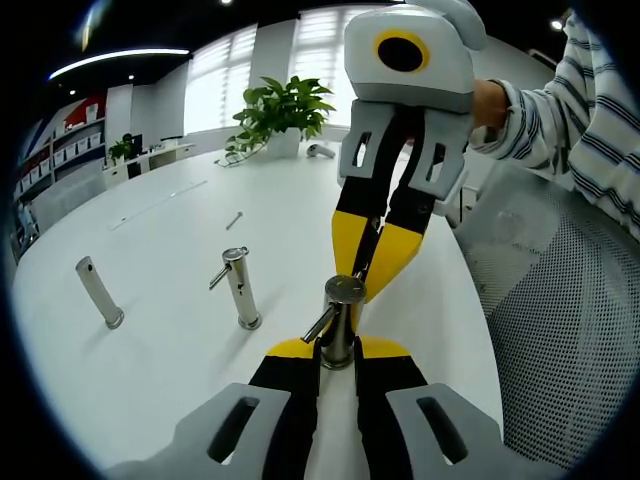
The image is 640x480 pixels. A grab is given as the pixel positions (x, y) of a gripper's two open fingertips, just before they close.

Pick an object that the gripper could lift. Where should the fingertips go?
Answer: [[205, 296], [274, 294]]

